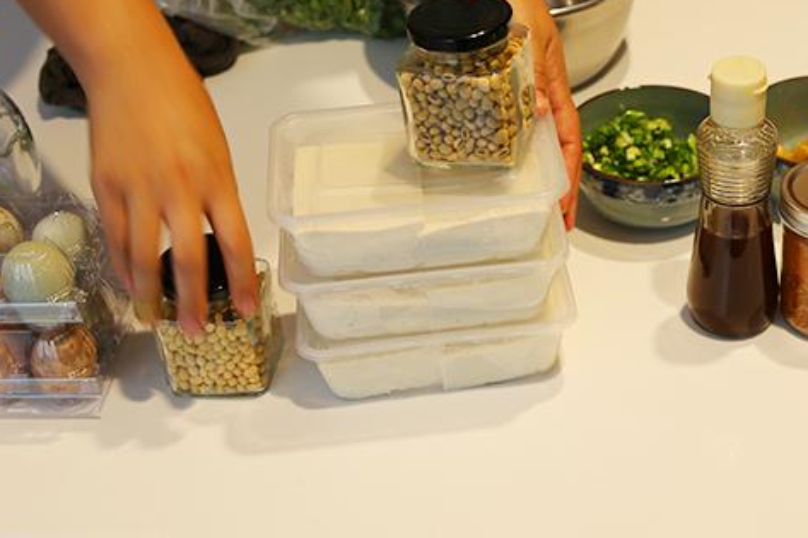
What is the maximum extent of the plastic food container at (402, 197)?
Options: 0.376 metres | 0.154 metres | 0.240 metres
0.154 metres
